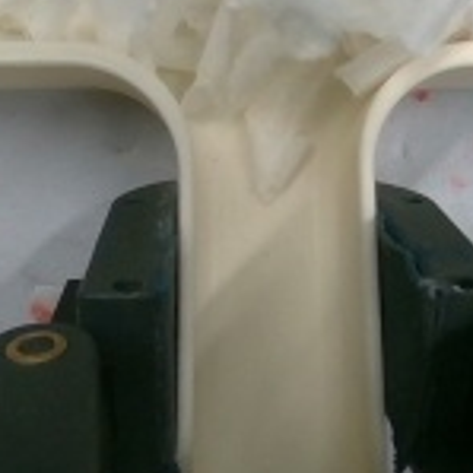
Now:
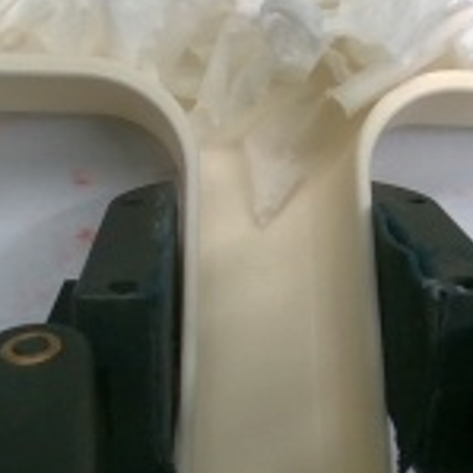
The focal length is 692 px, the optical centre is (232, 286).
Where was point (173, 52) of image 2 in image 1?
moved
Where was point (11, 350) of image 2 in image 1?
on the gripper
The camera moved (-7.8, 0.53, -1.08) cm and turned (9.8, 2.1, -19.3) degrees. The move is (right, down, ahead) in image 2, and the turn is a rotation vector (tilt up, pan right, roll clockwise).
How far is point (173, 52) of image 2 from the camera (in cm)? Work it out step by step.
In image 1: it moved, so can't triangulate
Depth ≈ 9.4 cm
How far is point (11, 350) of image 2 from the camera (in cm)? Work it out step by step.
In image 1: it moves with the camera, so can't triangulate
Depth ≈ 6.6 cm
